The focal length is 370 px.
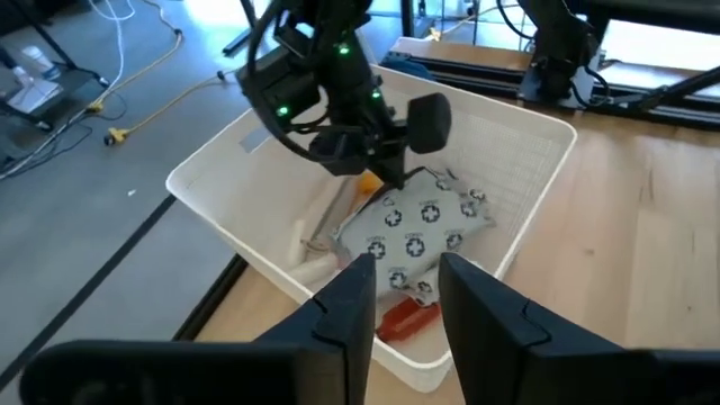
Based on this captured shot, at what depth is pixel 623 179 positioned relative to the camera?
1.898 ft

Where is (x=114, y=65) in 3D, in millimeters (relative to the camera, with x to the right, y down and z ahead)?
(-1976, -1109, 2858)

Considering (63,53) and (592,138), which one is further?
(63,53)

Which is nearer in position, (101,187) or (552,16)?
(552,16)

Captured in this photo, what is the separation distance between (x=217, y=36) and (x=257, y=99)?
10.026 feet

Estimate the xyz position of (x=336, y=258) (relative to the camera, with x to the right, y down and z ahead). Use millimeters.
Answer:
(-39, 78, 541)

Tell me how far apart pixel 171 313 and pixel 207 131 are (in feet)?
3.815

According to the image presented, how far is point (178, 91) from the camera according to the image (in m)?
2.510

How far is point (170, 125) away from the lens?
2285 millimetres

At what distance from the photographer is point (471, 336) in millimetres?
78

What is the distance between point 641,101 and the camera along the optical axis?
629 mm

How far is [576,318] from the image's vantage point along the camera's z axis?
18.10 inches

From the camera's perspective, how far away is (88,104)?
2.546 metres

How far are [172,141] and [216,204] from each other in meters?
2.002

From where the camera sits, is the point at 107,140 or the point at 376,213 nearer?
the point at 376,213

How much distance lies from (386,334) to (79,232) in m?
2.000

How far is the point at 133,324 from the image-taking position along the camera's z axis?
4.821ft
